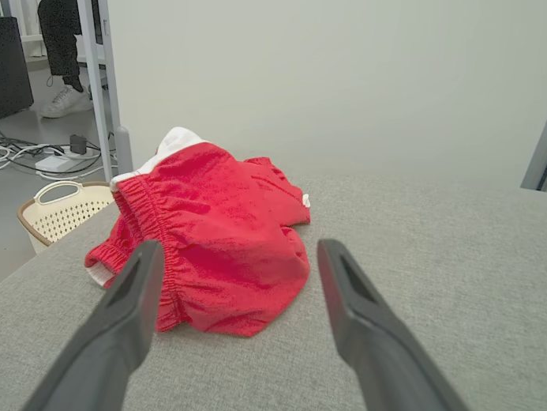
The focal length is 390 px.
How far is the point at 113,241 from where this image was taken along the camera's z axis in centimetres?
28.2

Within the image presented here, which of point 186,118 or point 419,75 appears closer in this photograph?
point 419,75

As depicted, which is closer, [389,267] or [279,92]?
[389,267]

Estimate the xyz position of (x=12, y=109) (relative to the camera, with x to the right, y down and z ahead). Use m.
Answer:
(-1.429, -0.528, 2.042)

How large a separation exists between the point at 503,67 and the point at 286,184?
24.45 inches

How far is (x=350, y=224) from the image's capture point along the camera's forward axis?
38.1 cm

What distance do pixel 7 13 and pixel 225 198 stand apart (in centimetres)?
255.1

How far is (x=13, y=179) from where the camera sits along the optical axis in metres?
1.438

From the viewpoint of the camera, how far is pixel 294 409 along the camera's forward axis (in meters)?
0.218

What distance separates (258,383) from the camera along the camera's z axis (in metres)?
0.230

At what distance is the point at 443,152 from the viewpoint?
851mm

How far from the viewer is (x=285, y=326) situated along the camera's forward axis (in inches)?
10.42

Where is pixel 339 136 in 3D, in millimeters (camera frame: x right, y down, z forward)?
(149, -157, 905)

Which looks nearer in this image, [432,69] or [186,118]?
[432,69]

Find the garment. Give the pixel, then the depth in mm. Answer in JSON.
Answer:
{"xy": [218, 238], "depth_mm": 239}

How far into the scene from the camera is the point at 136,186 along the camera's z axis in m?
0.248

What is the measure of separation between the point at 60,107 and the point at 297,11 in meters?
1.757

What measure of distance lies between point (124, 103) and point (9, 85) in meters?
1.426
